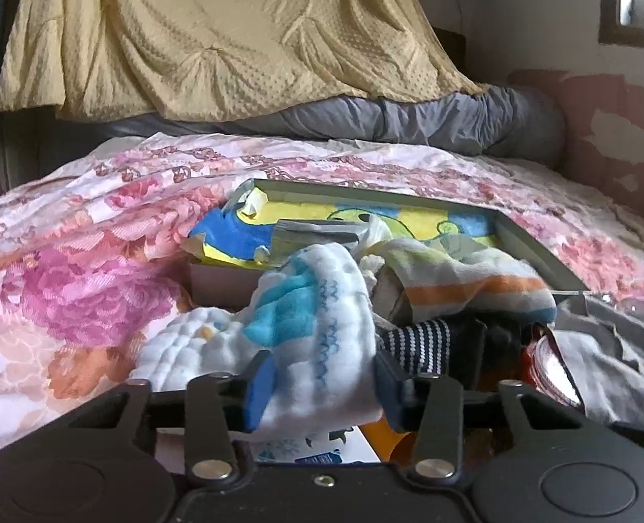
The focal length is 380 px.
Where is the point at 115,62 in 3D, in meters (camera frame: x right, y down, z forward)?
(-0.636, -0.617, 0.929)

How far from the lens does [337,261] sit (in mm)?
184

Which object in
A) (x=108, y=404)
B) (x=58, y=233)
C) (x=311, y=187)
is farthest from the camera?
(x=311, y=187)

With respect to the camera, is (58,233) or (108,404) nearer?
(108,404)

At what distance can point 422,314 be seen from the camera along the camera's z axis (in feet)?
0.715

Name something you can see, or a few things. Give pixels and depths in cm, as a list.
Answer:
- white quilted cloth (314, 334): 14.7 cm

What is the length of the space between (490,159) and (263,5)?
0.961 metres

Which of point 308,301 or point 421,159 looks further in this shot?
point 421,159

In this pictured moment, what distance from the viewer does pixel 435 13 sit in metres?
1.593

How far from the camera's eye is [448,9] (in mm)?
1591

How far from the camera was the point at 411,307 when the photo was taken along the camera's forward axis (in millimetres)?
218

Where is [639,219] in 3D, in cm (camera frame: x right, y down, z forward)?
(82.8, -11.6, 73.3)

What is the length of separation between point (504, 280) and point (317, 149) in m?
0.728

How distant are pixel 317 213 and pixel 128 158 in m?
0.396

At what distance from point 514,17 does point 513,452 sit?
194.1 cm

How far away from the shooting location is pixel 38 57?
753mm

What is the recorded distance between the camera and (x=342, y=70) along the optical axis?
1.071m

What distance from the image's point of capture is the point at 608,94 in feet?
3.074
